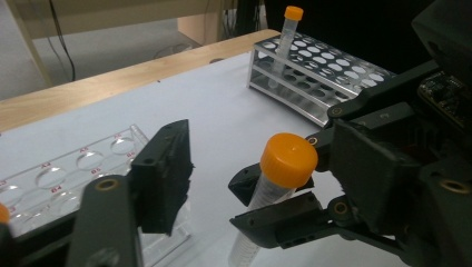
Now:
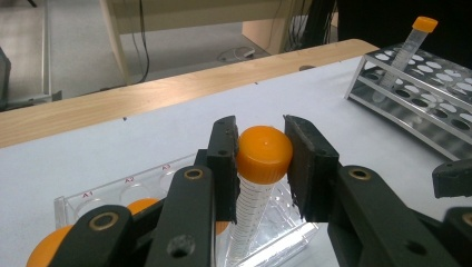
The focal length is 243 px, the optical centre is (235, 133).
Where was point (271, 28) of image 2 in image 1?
[204, 23]
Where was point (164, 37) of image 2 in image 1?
[92, 39]
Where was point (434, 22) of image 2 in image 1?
[300, 11]
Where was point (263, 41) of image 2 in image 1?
[199, 37]
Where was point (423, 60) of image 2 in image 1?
[305, 46]
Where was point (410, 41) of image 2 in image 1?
[286, 29]
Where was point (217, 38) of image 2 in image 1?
[152, 36]
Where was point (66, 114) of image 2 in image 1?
out of view
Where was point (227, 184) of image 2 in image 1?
on the gripper
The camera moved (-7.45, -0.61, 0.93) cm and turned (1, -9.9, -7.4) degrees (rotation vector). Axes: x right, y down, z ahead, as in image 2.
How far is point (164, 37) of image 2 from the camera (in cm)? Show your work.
Match in image 1: (92, 39)
Lens distortion: small
Without the rotation = (92, 39) rotated by (-1, 9.9, 7.4) degrees = (156, 37)
Parallax in x = 156 − 164 = -8 px, too small to triangulate
Estimated depth ≈ 214.9 cm
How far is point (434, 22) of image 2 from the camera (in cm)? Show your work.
Match in image 1: (300, 11)
Lens distortion: small
Without the rotation = (300, 11) rotated by (-1, 9.9, 7.4) degrees = (363, 21)
Parallax in x = 363 − 434 = -71 px
Pixels from centre = 363 − 235 = 128 px
Depth = (focal length × move right − pixels from centre × move ahead) / parallax = (243 × (-7.45) − 128 × 0.93) / (-71) = (-1810.35 − 119.04) / (-71) = -1929.39 / (-71) = 27.2 cm
